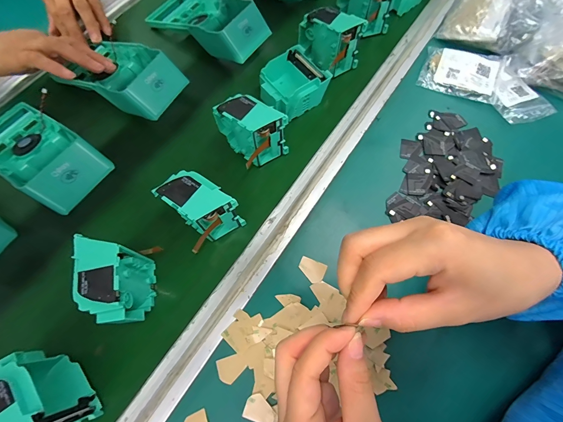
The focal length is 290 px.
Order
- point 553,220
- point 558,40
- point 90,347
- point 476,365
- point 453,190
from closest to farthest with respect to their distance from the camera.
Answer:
point 553,220, point 476,365, point 90,347, point 453,190, point 558,40

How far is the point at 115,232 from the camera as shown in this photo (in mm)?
360

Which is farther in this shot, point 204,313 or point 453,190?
point 453,190

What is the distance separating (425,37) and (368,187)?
11.23 inches

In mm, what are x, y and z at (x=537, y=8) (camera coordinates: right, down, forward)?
(369, -292, 400)

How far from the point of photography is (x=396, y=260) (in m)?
0.157

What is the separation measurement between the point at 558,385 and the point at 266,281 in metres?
0.261

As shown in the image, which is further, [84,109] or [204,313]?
[84,109]

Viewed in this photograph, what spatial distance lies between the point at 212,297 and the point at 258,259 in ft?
0.204

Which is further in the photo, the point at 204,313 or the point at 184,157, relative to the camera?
the point at 184,157

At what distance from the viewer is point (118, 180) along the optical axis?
397 millimetres

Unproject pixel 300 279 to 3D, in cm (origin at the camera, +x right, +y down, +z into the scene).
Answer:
(2.2, 7.4, 31.6)

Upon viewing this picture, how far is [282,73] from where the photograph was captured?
16.12 inches

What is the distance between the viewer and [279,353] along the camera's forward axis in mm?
184

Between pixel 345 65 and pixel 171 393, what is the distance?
0.454 meters

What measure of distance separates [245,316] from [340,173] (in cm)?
20.2

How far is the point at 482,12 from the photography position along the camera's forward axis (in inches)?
15.98

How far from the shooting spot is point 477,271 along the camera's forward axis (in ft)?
0.488

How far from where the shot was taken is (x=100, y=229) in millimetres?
362

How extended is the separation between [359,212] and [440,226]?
0.189 metres

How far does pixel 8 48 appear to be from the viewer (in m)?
0.347

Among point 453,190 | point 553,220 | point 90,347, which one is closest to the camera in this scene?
point 553,220

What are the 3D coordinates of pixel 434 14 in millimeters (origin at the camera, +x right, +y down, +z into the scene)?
(258, -331, 478)
